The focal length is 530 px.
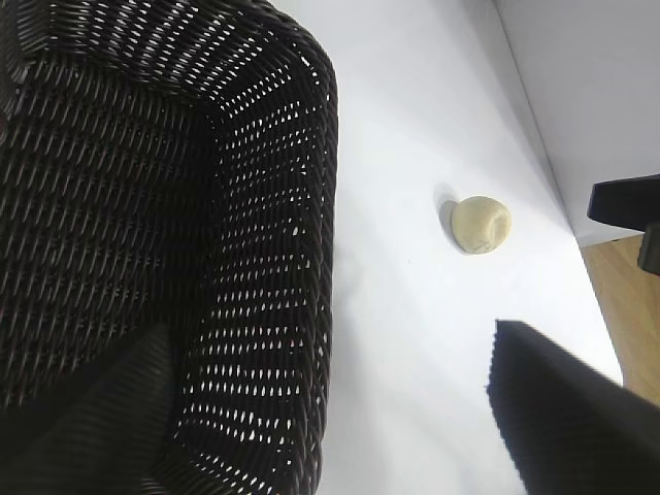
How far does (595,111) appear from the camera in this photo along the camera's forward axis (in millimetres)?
707

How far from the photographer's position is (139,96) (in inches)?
14.72

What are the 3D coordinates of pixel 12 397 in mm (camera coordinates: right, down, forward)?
(-167, 84, 278)

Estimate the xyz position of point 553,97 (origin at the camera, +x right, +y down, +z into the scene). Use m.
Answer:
(0.305, -0.192, 0.754)

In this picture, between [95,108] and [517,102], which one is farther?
[517,102]

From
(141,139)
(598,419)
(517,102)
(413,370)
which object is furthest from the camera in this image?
(517,102)

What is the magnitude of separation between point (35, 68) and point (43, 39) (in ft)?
0.06

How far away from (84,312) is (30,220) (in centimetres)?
6.1

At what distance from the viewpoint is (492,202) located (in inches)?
22.05

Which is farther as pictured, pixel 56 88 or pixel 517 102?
pixel 517 102

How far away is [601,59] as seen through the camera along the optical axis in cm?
68.1

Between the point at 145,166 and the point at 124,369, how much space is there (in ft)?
0.95

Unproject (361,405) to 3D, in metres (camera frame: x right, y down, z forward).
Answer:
(0.021, 0.141, 0.439)

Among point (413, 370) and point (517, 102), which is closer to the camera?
point (413, 370)

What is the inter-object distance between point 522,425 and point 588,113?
0.71 meters

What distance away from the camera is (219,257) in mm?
367

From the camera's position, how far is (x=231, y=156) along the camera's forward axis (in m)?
0.40

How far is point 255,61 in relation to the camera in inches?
14.19

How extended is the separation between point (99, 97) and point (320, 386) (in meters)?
0.24

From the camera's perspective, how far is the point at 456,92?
67.5cm

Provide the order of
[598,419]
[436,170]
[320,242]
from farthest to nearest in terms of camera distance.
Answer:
[436,170] → [320,242] → [598,419]

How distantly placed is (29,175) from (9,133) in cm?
2.7

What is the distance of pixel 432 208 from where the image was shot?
0.57m
